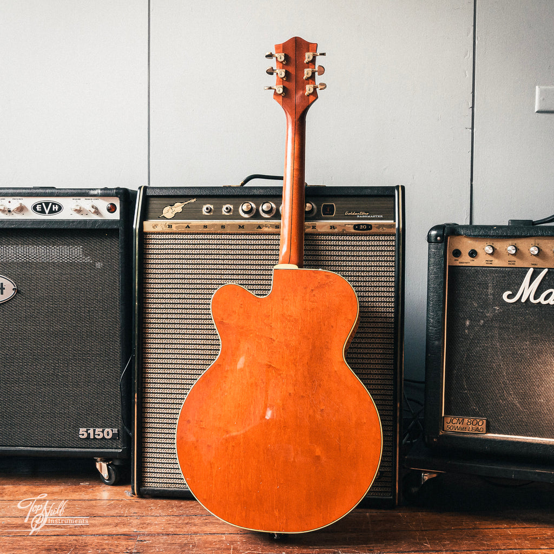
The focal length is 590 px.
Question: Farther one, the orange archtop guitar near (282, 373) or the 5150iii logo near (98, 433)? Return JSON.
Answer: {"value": "5150iii logo"}

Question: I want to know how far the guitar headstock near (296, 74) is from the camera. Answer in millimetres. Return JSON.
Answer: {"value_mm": 1293}

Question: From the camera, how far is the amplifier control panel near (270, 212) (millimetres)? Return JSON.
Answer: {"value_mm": 1303}

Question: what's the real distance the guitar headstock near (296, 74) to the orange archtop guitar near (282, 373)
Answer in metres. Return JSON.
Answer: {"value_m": 0.650}

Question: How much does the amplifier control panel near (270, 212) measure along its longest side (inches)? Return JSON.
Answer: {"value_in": 22.0}

